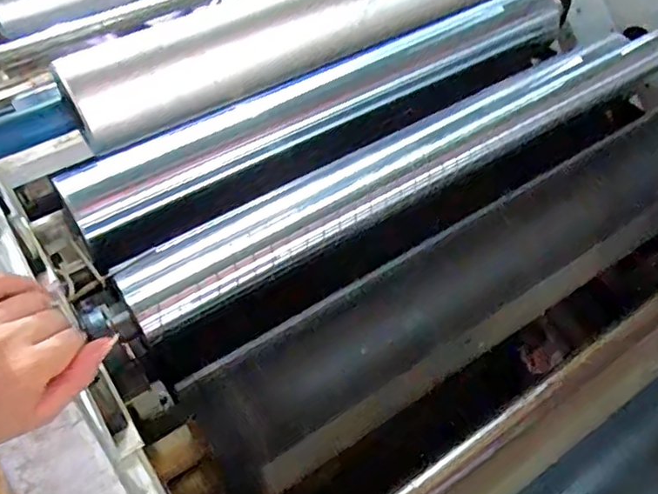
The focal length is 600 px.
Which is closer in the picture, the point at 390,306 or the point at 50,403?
the point at 50,403

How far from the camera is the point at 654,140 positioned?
4.626 feet

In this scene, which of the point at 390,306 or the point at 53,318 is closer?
the point at 53,318

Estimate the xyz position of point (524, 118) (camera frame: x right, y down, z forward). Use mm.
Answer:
(380, -250, 1174)

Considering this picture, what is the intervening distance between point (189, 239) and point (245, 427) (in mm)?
376

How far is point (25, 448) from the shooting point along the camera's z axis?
1.300 feet

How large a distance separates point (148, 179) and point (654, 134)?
1.15 m

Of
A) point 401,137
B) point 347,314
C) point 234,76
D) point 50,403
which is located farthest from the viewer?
point 401,137

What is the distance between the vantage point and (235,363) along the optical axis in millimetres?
976

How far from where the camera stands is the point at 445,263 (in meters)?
1.08

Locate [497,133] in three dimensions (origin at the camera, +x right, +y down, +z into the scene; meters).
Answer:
(0.316, -0.213, 1.133)

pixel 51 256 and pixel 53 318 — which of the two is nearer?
pixel 53 318

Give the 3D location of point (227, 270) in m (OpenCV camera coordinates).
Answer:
(-0.157, 0.036, 0.935)

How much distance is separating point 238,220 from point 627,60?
2.833ft

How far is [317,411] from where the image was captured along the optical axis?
1.00 m

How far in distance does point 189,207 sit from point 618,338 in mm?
948

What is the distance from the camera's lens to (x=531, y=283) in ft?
3.90

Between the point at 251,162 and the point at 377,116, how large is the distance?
0.34m

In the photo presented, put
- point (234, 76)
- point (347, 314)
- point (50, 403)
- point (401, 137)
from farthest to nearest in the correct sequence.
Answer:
point (401, 137), point (347, 314), point (234, 76), point (50, 403)

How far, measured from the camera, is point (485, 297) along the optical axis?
1.11m

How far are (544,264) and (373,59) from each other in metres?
0.64

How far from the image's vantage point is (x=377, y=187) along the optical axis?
1023 millimetres

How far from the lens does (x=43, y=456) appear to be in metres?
0.40
